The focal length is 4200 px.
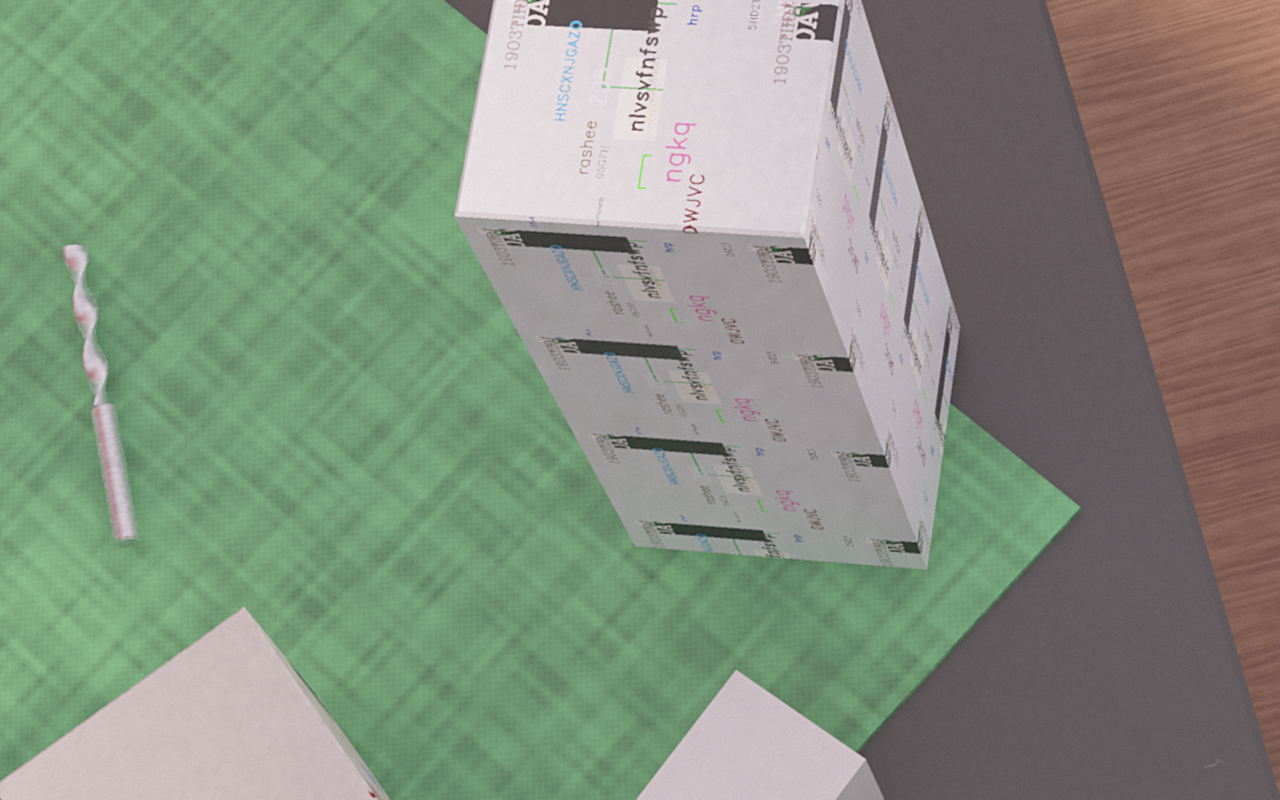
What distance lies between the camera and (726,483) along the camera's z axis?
970 mm

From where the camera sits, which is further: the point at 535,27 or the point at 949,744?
the point at 949,744

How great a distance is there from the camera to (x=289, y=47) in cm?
109.4

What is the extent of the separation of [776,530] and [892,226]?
0.100m

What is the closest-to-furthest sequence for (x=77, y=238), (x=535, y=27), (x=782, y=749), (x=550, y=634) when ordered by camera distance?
(x=535, y=27) → (x=782, y=749) → (x=550, y=634) → (x=77, y=238)

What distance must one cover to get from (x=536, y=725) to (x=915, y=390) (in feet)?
0.412

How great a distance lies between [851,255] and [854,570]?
14.7cm

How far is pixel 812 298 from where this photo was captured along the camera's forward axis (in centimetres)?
85.8

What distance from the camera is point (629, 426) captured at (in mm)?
944

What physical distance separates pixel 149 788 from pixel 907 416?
0.192m

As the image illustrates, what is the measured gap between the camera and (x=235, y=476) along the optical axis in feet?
3.444

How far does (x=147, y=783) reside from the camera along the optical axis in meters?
0.947

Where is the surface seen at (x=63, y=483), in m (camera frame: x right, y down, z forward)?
(-0.145, 0.021, 1.058)

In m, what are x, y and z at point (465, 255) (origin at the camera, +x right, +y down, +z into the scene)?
(-0.044, -0.036, 1.061)

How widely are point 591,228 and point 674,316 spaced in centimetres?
4.4

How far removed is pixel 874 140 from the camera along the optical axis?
0.897 metres

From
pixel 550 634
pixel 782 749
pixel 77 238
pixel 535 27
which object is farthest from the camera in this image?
pixel 77 238

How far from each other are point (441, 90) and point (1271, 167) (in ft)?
2.873

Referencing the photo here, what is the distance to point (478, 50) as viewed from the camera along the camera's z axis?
3.552ft

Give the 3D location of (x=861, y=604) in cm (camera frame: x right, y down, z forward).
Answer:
(5.3, 4.9, 100.5)

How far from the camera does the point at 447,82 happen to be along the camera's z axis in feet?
3.546

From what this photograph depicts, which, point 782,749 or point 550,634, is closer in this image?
point 782,749
